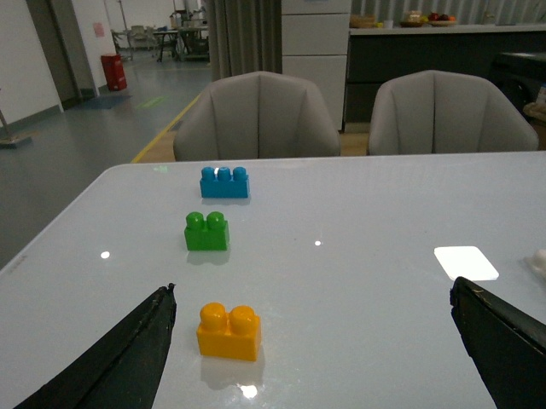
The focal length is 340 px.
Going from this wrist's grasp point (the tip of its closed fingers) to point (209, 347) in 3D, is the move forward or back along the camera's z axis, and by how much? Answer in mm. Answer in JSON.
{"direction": "forward", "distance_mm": 267}

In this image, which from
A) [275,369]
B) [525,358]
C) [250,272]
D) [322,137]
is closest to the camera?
[525,358]

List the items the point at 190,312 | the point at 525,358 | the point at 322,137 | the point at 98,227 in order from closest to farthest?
the point at 525,358 < the point at 190,312 < the point at 98,227 < the point at 322,137

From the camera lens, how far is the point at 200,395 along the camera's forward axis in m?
0.338

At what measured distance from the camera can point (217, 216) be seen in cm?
52.5

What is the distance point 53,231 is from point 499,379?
2.330 feet

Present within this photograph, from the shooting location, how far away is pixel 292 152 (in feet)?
3.263

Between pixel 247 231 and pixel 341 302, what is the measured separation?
0.220 meters

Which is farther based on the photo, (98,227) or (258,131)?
(258,131)

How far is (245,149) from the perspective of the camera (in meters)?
0.999

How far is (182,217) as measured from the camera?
64.6 cm

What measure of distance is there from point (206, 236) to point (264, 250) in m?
0.094

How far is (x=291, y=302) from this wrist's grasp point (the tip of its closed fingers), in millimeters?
362

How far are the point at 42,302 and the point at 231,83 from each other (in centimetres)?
71.9

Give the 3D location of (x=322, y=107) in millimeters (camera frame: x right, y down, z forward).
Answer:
(143, -290, 969)

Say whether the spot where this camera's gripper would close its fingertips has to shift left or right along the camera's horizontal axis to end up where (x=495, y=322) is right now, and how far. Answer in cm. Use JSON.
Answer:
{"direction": "right", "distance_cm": 4.4}

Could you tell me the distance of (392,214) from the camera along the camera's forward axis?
641 mm

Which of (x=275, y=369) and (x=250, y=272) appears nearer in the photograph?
(x=275, y=369)

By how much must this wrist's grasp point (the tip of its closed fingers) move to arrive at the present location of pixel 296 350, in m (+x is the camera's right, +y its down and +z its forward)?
(0.018, 0.137, 0.281)

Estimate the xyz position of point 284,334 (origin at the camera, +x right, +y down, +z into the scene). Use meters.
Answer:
(0.014, 0.147, 0.401)

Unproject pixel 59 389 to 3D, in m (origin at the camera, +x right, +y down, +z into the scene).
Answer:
(-0.040, 0.034, 0.064)

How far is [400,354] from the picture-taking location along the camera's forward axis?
37.4 cm

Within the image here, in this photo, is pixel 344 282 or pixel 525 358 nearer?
pixel 525 358

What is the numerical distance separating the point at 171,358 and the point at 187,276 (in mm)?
141

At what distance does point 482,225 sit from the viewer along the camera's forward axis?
0.594 metres

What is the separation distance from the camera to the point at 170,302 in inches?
3.83

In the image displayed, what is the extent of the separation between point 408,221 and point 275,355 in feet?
1.215
